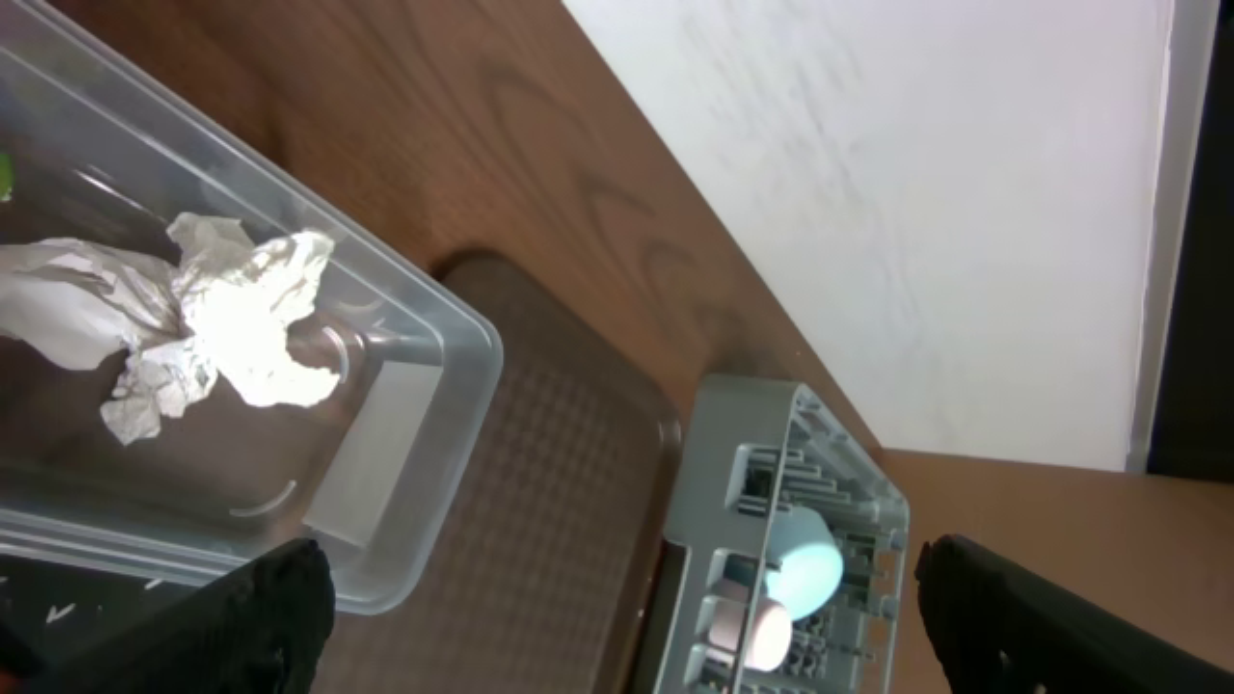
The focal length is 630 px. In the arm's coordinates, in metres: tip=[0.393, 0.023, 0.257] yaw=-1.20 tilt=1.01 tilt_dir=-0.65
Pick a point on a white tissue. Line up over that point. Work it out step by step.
White tissue: at (199, 317)
Where the gripper would land: (97, 426)
Error right in the picture ≈ 0.012 m
Error up in the picture ≈ 0.044 m
Picture right, in the arm's axes = (cos(yaw), sin(yaw)) = (cos(-1.20), sin(-1.20)) = (0.362, -0.932)
Picture up, in the arm's axes = (-sin(yaw), cos(yaw)) = (0.932, 0.362)
Move = error right × picture right + error up × picture up = 0.012 × (0.362, -0.932) + 0.044 × (0.932, 0.362) = (0.045, 0.005) m
Target = tip + move = (0.393, 0.023) + (0.045, 0.005) = (0.438, 0.028) m
Length of the move = √(0.045² + 0.005²) = 0.045 m
Lined up to begin with (within 0.02 m)? 0.045 ≥ 0.02, so no
